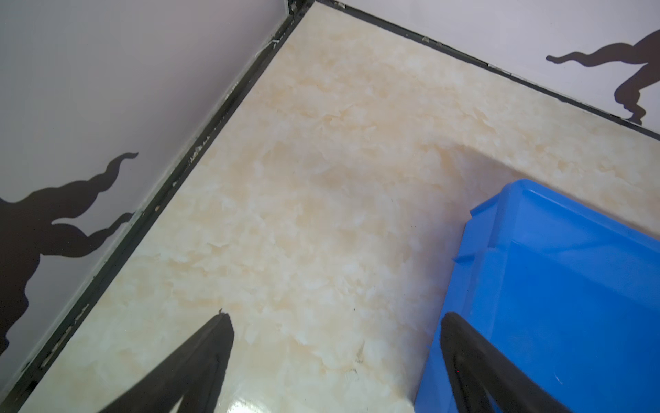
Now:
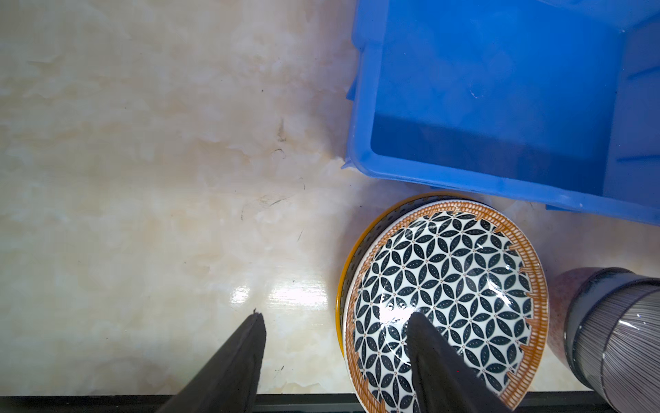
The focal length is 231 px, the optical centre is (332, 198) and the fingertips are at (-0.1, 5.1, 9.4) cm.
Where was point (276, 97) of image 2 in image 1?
[364, 319]
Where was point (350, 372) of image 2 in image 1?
out of view
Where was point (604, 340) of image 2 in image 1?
out of view
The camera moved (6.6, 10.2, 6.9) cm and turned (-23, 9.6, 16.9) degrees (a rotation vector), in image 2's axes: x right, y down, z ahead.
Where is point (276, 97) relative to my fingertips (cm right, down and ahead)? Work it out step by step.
In image 1: (364, 319)
Lens distortion: small, but non-square pixels can throw off triangulation
Estimated depth ≈ 23.2 cm
Right of the camera ≈ -5.6 cm
Down from the camera ≈ -9.5 cm
Offset = (right, down, depth) - fingertips = (-5.6, -9.5, 23.2) - (-0.1, 5.1, 9.4) = (-5.5, -14.6, 13.8) cm
Is that point where the fingertips would close? no
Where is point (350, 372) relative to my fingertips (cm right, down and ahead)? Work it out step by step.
In image 1: out of view, so can't triangulate
Estimated depth ≈ 18.9 cm
Right of the camera ≈ 1.4 cm
Down from the camera ≈ 13.3 cm
Offset = (right, down, depth) - fingertips = (1.4, 13.3, 18.9) - (-0.1, 5.1, 9.4) = (1.5, 8.2, 9.5) cm
Is that point where the fingertips would close? no
